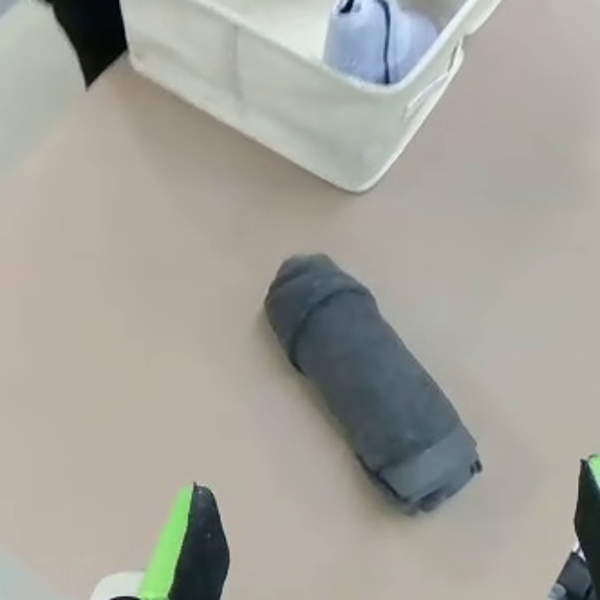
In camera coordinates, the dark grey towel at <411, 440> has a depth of 443 millimetres.
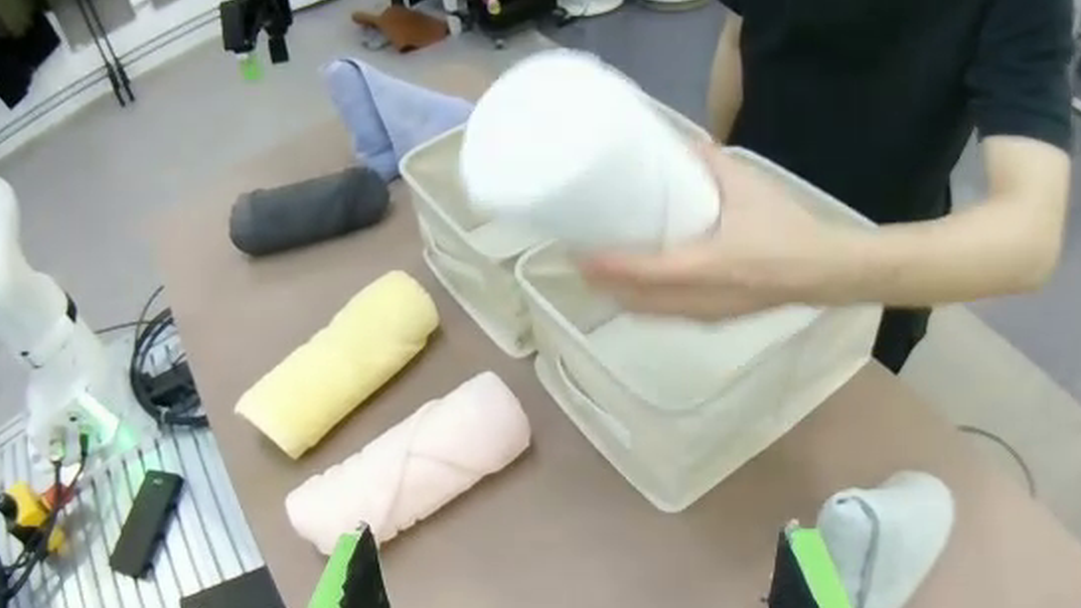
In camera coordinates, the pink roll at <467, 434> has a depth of 604 millimetres.
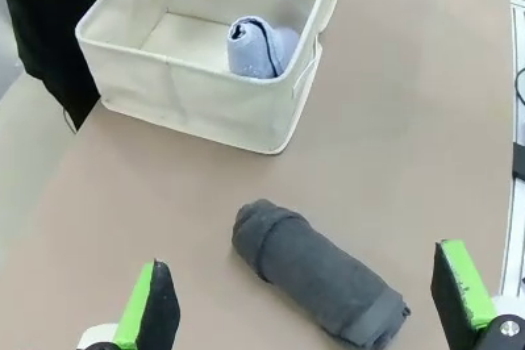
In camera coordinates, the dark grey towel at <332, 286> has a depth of 447 millimetres.
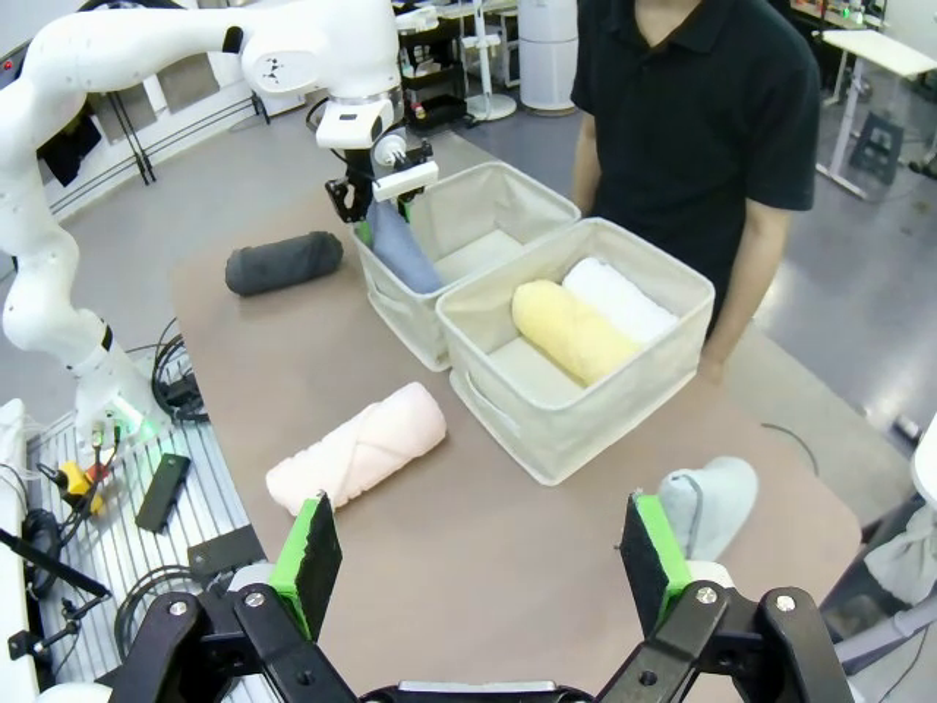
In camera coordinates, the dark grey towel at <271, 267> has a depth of 853 millimetres.
